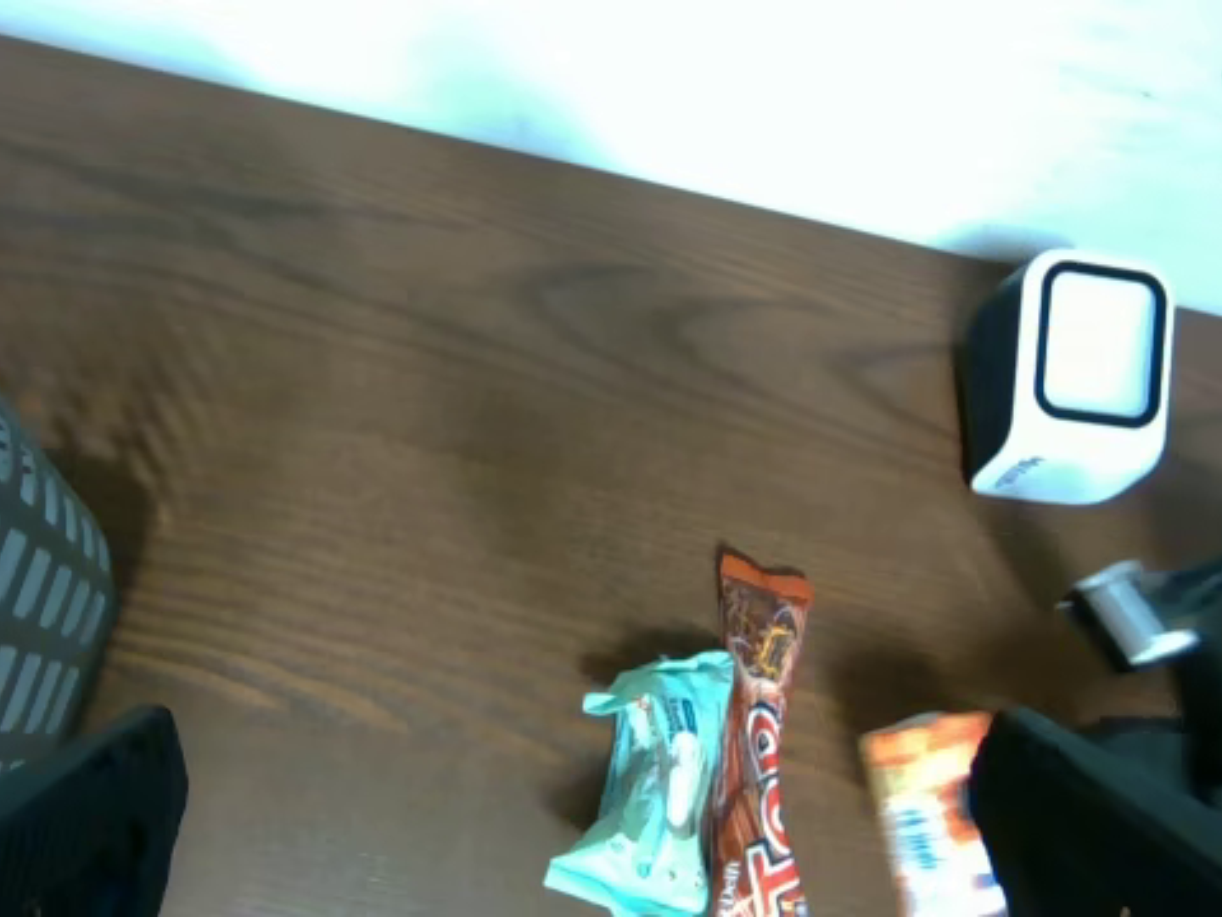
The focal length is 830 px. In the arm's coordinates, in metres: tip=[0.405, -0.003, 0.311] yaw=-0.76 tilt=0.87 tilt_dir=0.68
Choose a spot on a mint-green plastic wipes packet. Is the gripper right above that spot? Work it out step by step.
Mint-green plastic wipes packet: at (635, 867)
Where the gripper would land: (466, 795)
Offset right in the image ≈ 0.071 m
Offset up in the image ≈ -0.028 m
Image right, in the arm's axes = (cos(yaw), sin(yaw)) = (cos(-0.76), sin(-0.76)) = (0.725, -0.689)
Image up, in the arm's axes = (-sin(yaw), cos(yaw)) = (0.689, 0.725)
Move = offset right · image right + offset up · image up = 0.071 · (0.725, -0.689) + (-0.028) · (0.689, 0.725) = (0.032, -0.069) m
Target = tip + move = (0.405, -0.003) + (0.032, -0.069) = (0.437, -0.072) m
Distance to move = √(0.032² + (-0.069)²) = 0.076 m
Lined up (within 0.02 m)? 0.076 ≥ 0.02, so no
